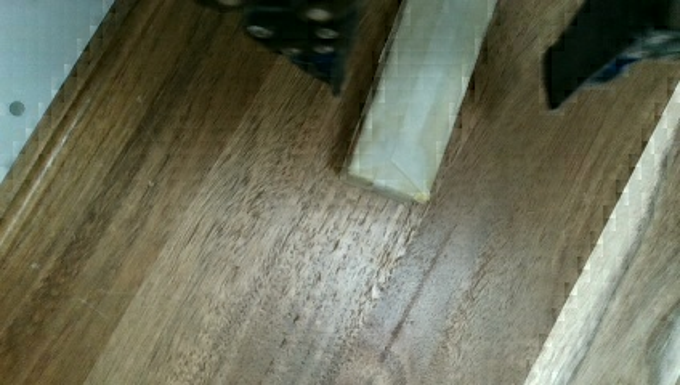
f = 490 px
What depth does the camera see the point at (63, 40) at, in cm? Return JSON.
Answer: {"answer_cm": 20.7}
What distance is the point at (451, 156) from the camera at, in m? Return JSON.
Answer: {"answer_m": 0.216}
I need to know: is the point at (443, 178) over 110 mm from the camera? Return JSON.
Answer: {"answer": true}
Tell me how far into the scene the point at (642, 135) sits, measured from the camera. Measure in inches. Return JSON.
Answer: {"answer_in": 8.9}
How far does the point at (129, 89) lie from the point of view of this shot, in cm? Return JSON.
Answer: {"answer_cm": 20.2}
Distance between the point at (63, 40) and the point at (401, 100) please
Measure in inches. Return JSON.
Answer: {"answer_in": 5.7}
